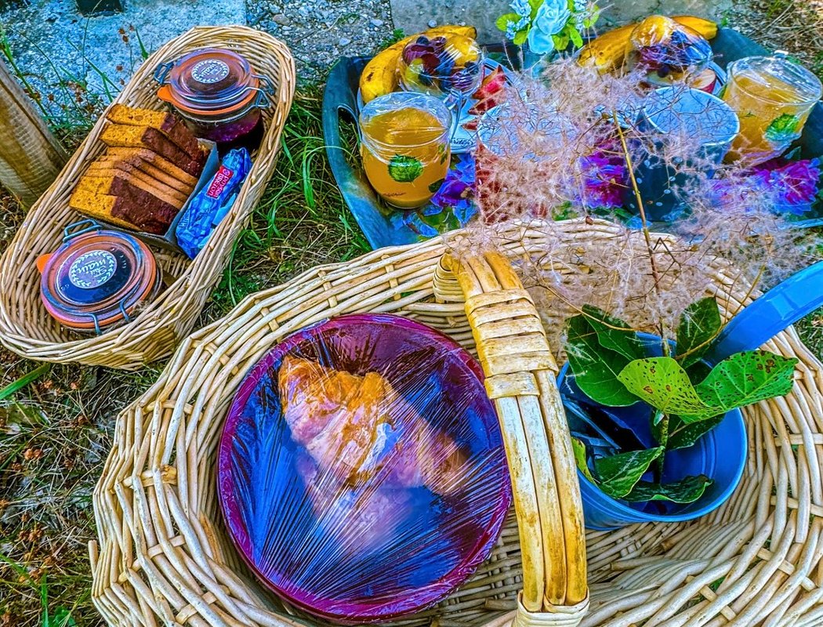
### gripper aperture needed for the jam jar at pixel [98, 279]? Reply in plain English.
It measures about 10.8 cm.

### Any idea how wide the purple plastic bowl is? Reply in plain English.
I'd put it at 22.7 cm.

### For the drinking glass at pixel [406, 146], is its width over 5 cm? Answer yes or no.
yes

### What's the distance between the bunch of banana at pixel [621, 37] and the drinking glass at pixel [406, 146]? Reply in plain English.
It comes to 35.9 cm.

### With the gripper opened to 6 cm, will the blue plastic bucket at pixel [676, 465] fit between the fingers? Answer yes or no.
no

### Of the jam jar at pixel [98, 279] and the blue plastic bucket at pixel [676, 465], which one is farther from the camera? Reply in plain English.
The jam jar is deeper.

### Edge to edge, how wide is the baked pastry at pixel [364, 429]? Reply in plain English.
Close to 9.2 cm.

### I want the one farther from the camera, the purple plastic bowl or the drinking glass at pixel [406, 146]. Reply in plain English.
My answer is the drinking glass.

